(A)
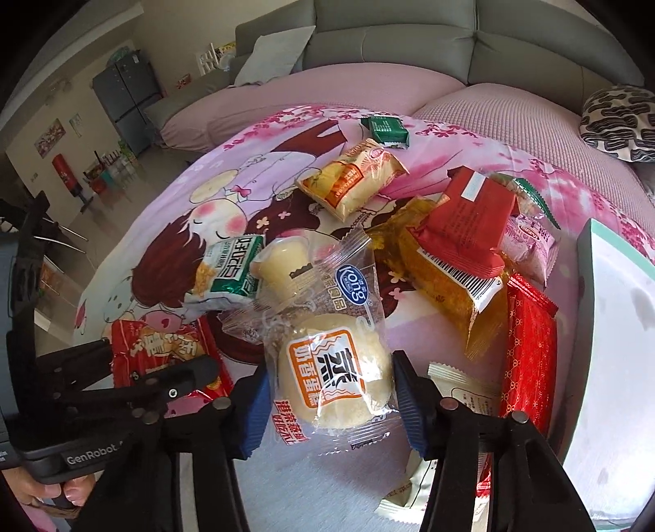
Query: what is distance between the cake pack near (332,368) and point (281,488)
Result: 9.3 cm
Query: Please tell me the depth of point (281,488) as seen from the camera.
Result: 11.2 cm
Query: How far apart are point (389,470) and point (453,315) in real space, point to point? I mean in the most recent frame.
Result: 9.9 cm
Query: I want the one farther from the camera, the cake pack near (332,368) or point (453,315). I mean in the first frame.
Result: point (453,315)
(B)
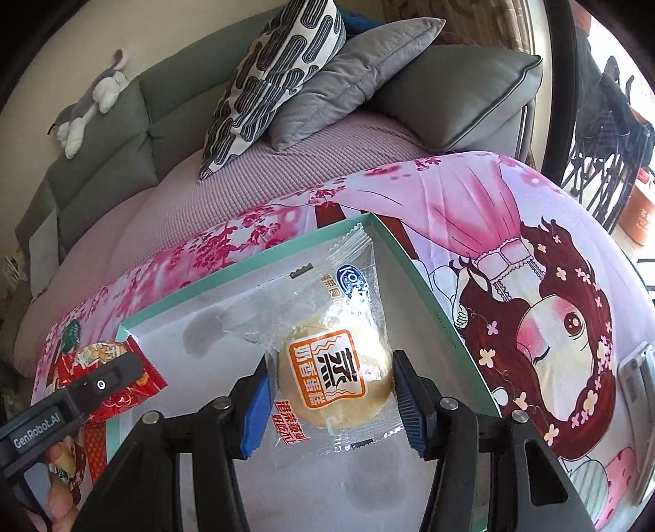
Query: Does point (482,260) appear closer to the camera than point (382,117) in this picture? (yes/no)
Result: yes
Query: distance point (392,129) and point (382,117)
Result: 6.7 cm
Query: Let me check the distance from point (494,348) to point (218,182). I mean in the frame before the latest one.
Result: 32.9 cm
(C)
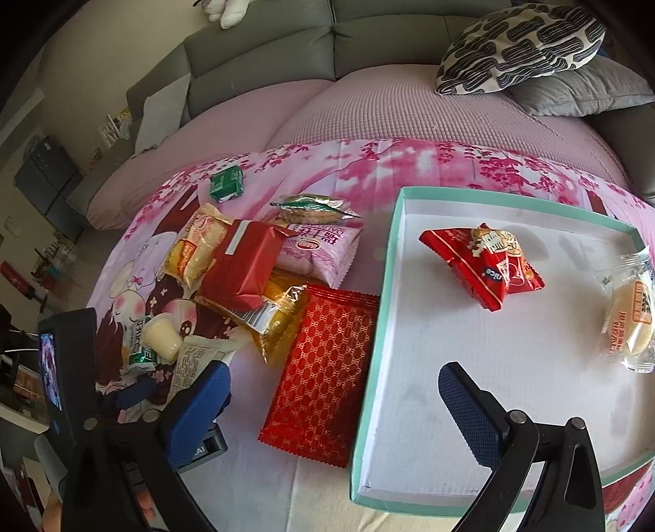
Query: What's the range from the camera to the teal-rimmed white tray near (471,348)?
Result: 15.1 cm
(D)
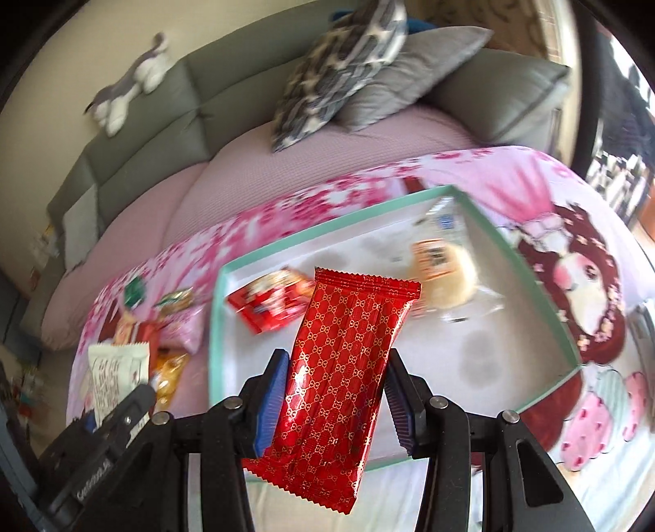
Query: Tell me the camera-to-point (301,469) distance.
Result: 9.2 cm
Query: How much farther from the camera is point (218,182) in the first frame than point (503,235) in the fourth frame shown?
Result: 7.9 cm
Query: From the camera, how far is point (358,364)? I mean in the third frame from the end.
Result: 9.6 cm
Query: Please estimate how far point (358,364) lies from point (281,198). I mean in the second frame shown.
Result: 27.2 cm
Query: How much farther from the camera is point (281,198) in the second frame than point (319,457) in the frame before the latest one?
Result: 17.4 cm
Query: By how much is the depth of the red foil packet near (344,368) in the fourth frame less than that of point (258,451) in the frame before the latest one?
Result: 4.4 cm
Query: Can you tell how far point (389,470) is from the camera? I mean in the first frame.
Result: 11.0 cm
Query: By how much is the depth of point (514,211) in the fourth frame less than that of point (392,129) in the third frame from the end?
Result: 12.6 cm
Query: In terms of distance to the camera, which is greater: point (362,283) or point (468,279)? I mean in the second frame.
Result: point (468,279)
